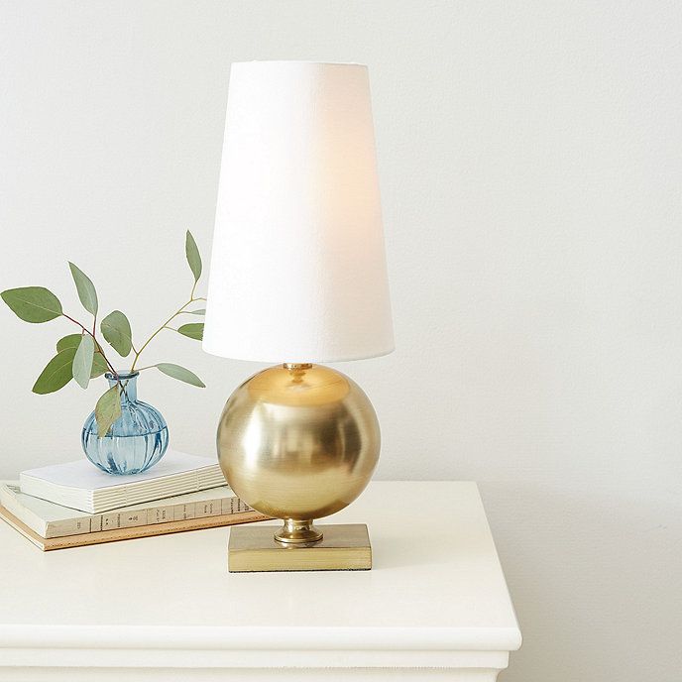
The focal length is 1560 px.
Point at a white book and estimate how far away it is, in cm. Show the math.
Position in the image: (120, 488)
Endpoints: (21, 490), (223, 476)
Span in the image = √((223 - 21)² + (490 - 476)²) = 202 px
Actual span ≈ 20.8 cm
Depth = focal length · actual span / span in the image = 1560 · 20.8 / 202 = 160.6 cm
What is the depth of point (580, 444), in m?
1.81
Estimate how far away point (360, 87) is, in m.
1.41
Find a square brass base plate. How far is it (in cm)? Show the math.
Position in the image: (299, 556)
Endpoints: (227, 552), (371, 549)
Span in the image = √((371 - 227)² + (552 - 549)²) = 144 px
Actual span ≈ 13.6 cm
Depth = focal length · actual span / span in the image = 1560 · 13.6 / 144 = 147.3 cm
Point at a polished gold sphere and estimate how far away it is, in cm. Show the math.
Position in the image: (297, 445)
Endpoints: (293, 540), (301, 364)
Span in the image = √((301 - 293)² + (540 - 364)²) = 176 px
Actual span ≈ 16.5 cm
Depth = focal length · actual span / span in the image = 1560 · 16.5 / 176 = 146.2 cm
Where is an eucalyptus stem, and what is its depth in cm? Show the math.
Position in the image: (164, 327)
Endpoints: (130, 370), (195, 283)
Span in the image = √((195 - 130)² + (370 - 283)²) = 109 px
Actual span ≈ 11.5 cm
Depth = focal length · actual span / span in the image = 1560 · 11.5 / 109 = 164.6 cm
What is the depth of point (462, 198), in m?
1.77
